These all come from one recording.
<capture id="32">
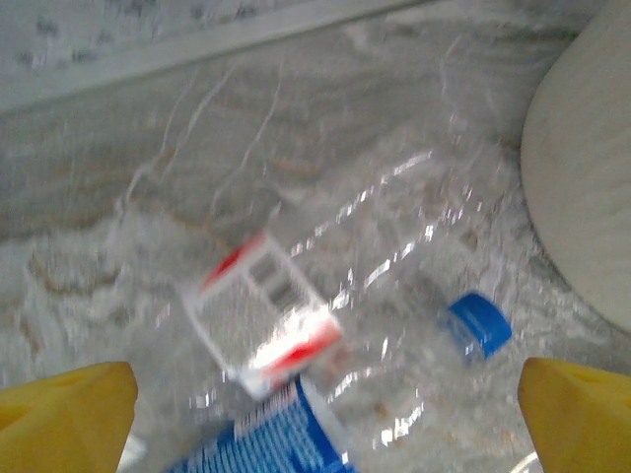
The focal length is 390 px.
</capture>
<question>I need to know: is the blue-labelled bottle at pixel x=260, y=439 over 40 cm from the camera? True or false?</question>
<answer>False.</answer>
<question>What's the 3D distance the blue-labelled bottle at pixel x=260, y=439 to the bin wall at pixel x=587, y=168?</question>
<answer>Roughly 18.4 cm.</answer>
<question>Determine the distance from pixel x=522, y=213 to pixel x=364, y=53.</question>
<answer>Roughly 14.0 cm.</answer>
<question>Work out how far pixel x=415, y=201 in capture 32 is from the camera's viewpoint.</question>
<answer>Roughly 23.2 cm.</answer>
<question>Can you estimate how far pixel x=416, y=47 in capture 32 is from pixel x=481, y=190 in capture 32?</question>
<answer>Roughly 10.2 cm.</answer>
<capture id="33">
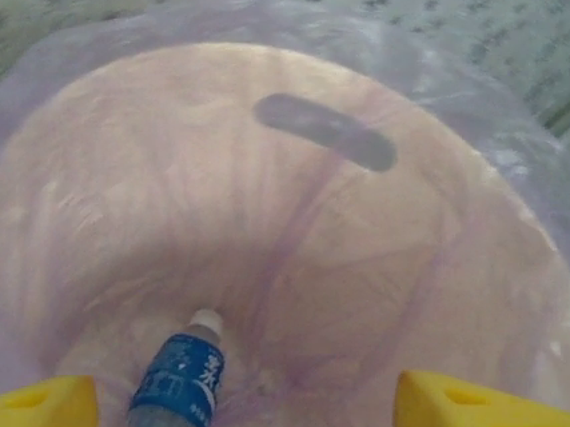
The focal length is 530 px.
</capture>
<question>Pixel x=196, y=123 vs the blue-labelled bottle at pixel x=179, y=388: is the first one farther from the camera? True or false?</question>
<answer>False.</answer>
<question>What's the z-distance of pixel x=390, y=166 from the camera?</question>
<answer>Roughly 31.5 cm.</answer>
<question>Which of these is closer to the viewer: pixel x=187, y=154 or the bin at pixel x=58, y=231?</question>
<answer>The bin at pixel x=58, y=231.</answer>
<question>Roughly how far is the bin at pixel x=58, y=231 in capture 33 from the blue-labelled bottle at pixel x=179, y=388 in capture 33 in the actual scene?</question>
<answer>Roughly 18.7 cm.</answer>
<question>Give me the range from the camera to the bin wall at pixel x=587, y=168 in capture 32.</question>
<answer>Roughly 16.8 cm.</answer>
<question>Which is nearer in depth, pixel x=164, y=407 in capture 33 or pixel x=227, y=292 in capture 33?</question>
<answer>Pixel x=164, y=407 in capture 33.</answer>
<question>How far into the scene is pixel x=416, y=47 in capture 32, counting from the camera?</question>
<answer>Roughly 24.8 cm.</answer>
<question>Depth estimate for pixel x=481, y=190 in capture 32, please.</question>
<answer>Roughly 23.3 cm.</answer>
